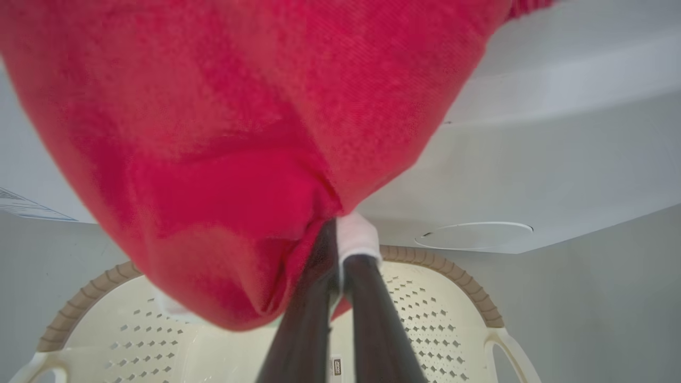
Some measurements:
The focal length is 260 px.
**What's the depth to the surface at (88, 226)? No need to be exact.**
12 in

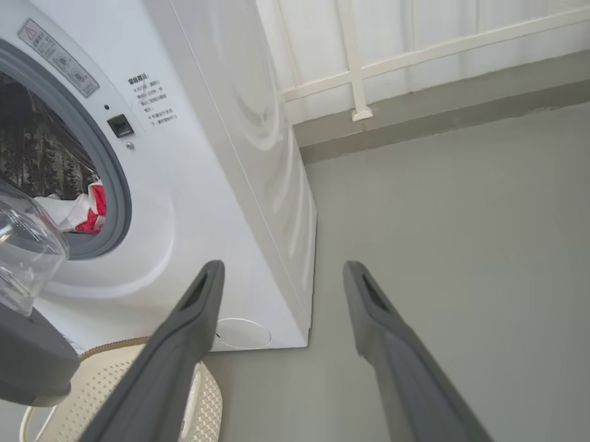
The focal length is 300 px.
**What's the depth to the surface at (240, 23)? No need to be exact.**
18 in

